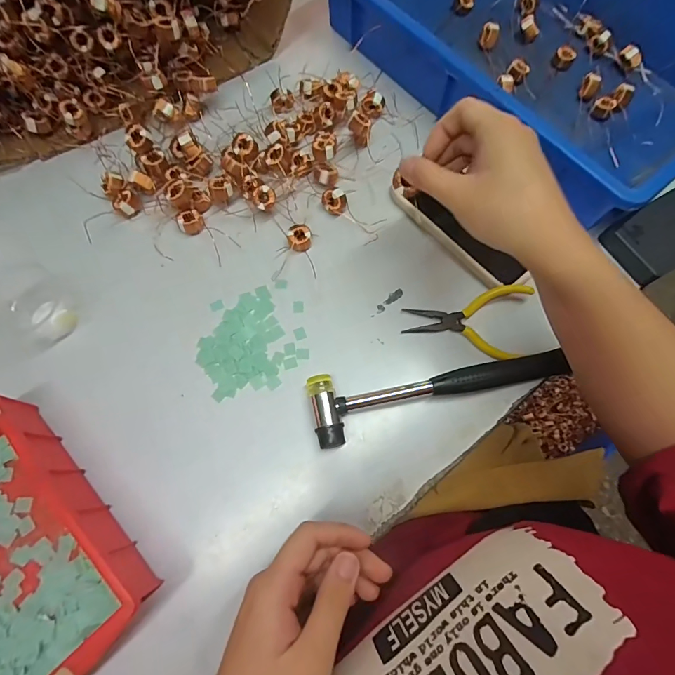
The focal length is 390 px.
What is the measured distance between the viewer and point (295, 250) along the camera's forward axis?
1.275 ft

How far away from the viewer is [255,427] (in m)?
0.342

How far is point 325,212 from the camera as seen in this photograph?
0.402 meters

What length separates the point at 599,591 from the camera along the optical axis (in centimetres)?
18.3

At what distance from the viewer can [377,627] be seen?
0.229 m

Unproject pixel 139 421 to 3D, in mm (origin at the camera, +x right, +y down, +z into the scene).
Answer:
(-168, 71, 334)

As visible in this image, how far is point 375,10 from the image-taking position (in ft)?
1.343

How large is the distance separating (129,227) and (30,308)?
0.115 m

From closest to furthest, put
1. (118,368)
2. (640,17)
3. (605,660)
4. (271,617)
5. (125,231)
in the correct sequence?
(605,660)
(271,617)
(118,368)
(125,231)
(640,17)

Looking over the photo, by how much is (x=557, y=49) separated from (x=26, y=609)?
0.746 m

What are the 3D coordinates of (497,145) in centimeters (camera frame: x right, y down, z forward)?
(10.0, -12.0, 24.6)

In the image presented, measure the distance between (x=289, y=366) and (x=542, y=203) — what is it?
234 mm

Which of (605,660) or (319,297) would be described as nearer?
(605,660)

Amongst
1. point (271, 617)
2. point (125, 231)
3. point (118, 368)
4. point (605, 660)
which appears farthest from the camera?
point (125, 231)

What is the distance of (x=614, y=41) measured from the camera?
458mm

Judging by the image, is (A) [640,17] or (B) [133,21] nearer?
(B) [133,21]

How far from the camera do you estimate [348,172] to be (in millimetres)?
424

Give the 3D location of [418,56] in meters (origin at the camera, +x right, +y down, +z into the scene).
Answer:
(0.083, -0.289, 0.404)

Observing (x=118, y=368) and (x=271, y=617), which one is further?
(x=118, y=368)

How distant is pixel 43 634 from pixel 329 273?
0.354 m

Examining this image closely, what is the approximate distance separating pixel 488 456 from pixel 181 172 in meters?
0.450

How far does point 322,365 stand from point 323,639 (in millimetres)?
202

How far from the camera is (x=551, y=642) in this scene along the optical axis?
7.01 inches
